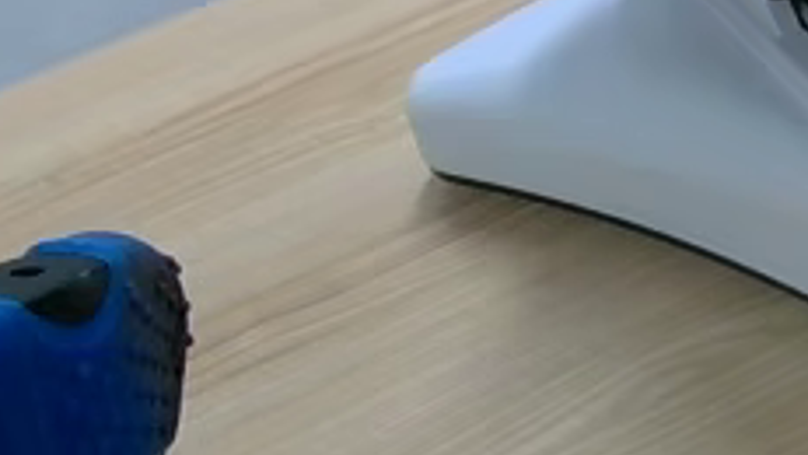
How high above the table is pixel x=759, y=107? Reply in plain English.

It's 2.4 in up.

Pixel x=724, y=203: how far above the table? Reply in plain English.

Its height is 1.6 in.

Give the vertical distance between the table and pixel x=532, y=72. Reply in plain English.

It's 2.1 in up.

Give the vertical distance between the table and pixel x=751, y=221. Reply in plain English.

Its height is 1.5 in.

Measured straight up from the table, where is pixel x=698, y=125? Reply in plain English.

Its height is 2.2 in.

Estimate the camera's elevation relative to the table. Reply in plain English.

The camera is at 12.4 in.

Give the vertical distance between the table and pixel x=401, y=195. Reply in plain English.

It's 0.0 in up.

